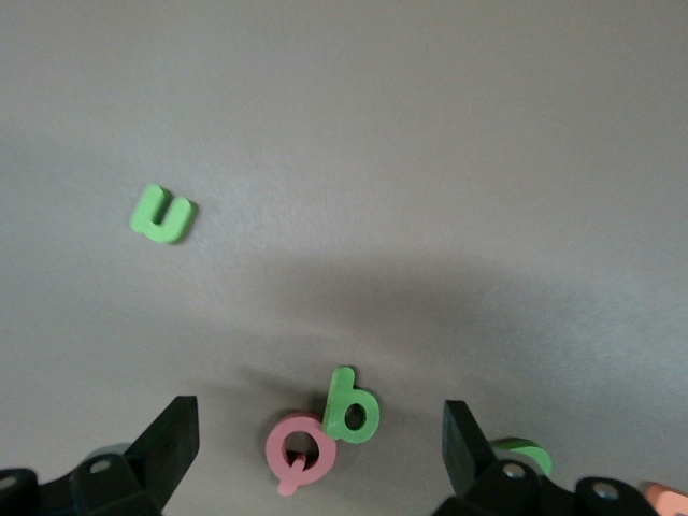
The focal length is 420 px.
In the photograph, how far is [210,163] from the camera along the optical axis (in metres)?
0.206

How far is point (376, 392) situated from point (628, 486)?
0.395 feet

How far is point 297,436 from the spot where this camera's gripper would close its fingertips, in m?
0.049

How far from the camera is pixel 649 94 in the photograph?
20.7 centimetres

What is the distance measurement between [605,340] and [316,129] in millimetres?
178

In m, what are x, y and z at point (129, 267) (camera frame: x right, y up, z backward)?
(-0.108, -0.002, -0.205)

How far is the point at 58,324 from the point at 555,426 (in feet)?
0.822

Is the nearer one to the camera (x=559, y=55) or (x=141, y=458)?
(x=141, y=458)

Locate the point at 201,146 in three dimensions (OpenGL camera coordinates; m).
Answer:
(-0.073, 0.058, -0.206)

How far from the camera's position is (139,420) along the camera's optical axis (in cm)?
20.4

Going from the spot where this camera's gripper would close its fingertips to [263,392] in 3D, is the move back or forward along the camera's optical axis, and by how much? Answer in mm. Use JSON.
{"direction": "forward", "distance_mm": 40}

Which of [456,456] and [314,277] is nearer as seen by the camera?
[456,456]

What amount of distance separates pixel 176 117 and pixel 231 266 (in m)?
0.079

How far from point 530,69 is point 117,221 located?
22.0 cm

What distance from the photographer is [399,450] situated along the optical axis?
20.4cm

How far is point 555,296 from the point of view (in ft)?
0.674

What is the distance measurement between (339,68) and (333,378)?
0.502 feet

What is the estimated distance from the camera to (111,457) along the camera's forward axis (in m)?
0.108

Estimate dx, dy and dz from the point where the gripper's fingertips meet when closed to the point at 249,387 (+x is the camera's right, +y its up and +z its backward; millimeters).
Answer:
(-38, 1, -40)

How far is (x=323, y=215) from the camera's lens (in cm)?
20.6

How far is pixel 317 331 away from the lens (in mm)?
205

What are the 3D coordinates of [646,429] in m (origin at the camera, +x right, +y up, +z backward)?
(0.148, -0.082, -0.204)

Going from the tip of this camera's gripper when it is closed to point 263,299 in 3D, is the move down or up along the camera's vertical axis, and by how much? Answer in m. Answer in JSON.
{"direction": "up", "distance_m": 0.044}

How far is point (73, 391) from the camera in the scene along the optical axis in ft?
0.668
